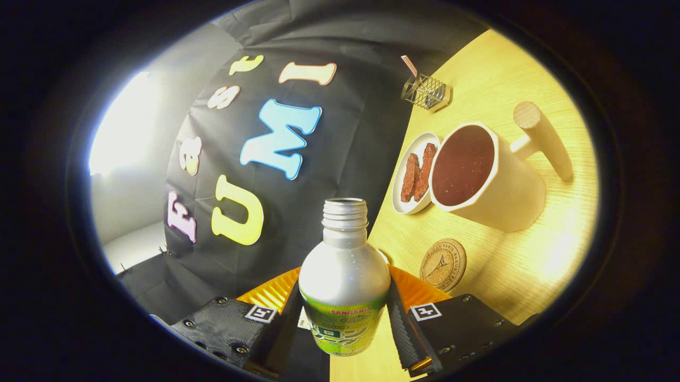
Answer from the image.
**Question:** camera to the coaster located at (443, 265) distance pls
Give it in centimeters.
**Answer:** 16.0cm

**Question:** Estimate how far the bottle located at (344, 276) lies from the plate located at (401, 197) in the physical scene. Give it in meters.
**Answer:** 0.283m

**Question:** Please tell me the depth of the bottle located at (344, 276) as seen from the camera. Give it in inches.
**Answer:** 3.6in

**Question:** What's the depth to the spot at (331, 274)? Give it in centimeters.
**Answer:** 9.2cm

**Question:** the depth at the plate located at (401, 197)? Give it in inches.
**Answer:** 13.5in

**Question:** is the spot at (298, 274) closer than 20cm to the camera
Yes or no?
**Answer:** yes

